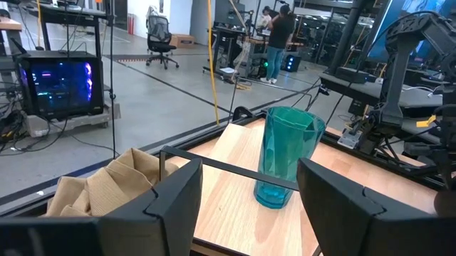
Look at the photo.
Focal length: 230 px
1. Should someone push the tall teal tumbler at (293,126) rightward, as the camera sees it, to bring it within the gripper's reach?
No
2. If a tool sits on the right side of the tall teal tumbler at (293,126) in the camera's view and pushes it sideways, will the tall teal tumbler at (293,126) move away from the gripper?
No
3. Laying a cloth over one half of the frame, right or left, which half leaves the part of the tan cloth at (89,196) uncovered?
Right
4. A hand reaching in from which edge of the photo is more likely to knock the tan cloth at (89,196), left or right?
Left
